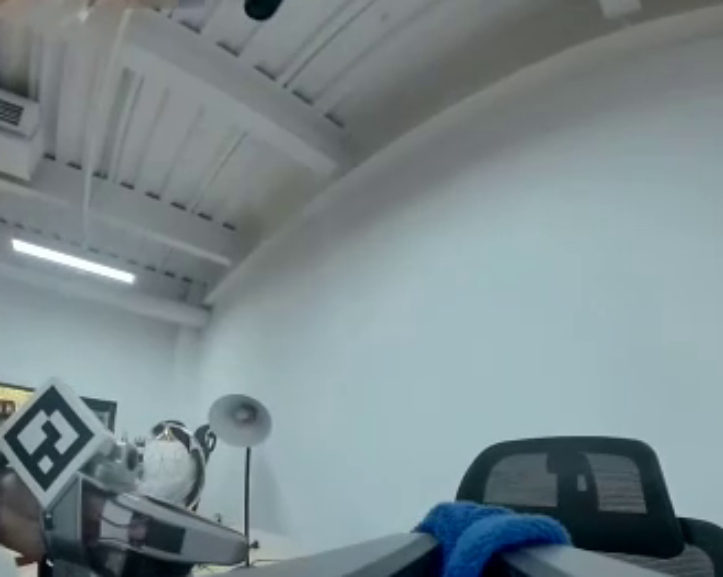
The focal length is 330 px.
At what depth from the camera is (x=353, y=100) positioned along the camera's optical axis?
6.595 ft

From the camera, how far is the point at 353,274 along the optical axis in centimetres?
182.6

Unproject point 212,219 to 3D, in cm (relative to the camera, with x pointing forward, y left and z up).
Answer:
(322.4, 138.8, 66.7)

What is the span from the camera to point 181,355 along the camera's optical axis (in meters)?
3.902

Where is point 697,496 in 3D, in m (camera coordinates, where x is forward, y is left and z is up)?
(0.421, -0.784, -0.468)

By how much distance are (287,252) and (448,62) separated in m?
1.596

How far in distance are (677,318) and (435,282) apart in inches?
35.43

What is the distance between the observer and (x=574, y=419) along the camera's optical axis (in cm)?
74.8

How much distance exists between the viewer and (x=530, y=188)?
1.158m

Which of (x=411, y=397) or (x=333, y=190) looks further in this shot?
(x=333, y=190)

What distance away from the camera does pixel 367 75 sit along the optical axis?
1848 mm

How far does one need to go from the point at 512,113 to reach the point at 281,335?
1.843 meters

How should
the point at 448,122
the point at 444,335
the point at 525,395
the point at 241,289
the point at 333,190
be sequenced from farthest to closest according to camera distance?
1. the point at 241,289
2. the point at 333,190
3. the point at 448,122
4. the point at 444,335
5. the point at 525,395

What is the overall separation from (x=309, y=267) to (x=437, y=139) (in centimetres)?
107.7

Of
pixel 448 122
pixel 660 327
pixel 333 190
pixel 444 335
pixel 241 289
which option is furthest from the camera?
pixel 241 289

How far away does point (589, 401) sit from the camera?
2.408 ft

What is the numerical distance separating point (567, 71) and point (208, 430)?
109.57 inches

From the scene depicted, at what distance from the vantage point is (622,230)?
2.750ft

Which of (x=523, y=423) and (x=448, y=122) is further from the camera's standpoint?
(x=448, y=122)

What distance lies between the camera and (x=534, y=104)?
50.57 inches

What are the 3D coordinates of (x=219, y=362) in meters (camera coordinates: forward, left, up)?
(3.144, 1.360, -0.641)

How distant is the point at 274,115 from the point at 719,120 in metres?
2.018
